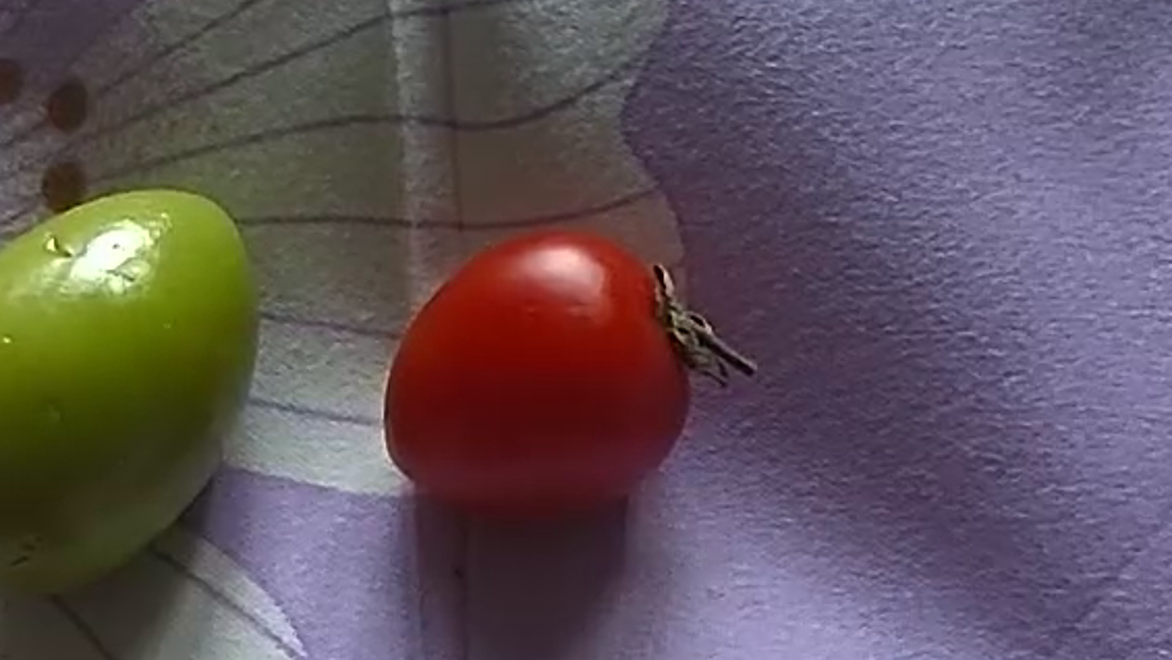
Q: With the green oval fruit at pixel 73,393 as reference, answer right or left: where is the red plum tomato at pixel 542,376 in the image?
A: right
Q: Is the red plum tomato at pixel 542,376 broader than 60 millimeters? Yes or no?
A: no
